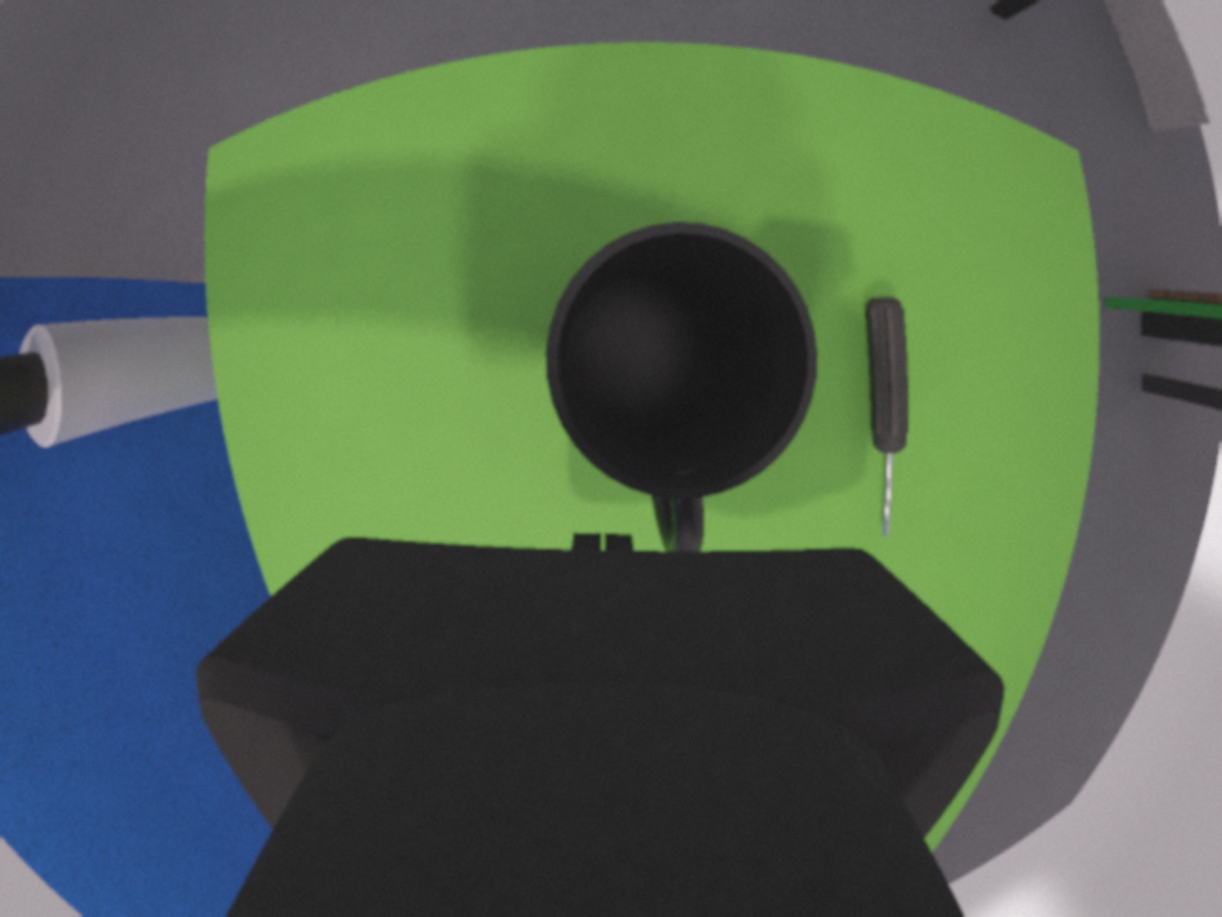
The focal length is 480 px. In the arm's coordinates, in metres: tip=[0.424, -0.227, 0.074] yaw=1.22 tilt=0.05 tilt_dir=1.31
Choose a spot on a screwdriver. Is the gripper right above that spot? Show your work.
Screwdriver: pixel (888, 383)
Spot straight below the gripper: (594, 477)
Offset right in the image: about 0.137 m
Offset up in the image: about 0.051 m
Image right, in the arm's axes = (cos(yaw), sin(yaw)) = (cos(1.22), sin(1.22)) = (0.344, 0.939)
Image up, in the arm's axes = (-sin(yaw), cos(yaw)) = (-0.939, 0.344)
Move = offset right * image right + offset up * image up = 0.137 * (0.344, 0.939) + 0.051 * (-0.939, 0.344) = (-0.001, 0.146) m
Goal = tip + move = (0.424, -0.227) + (-0.001, 0.146) = (0.423, -0.081) m
Length of the move = sqrt((-0.001)^2 + 0.146^2) = 0.146 m
Lined up (within 0.02 m)? 0.146 >= 0.02, so no
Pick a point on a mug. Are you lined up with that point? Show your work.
Mug: pixel (680, 367)
Spot straight below the gripper: (594, 477)
Offset right in the image: about 0.037 m
Offset up in the image: about 0.051 m
Image right, in the arm's axes = (cos(yaw), sin(yaw)) = (cos(1.22), sin(1.22)) = (0.344, 0.939)
Image up, in the arm's axes = (-sin(yaw), cos(yaw)) = (-0.939, 0.344)
Move = offset right * image right + offset up * image up = 0.037 * (0.344, 0.939) + 0.051 * (-0.939, 0.344) = (-0.035, 0.052) m
Goal = tip + move = (0.424, -0.227) + (-0.035, 0.052) = (0.389, -0.175) m
Length of the move = sqrt((-0.035)^2 + 0.052^2) = 0.063 m
Lined up (within 0.02 m)? 0.063 >= 0.02, so no
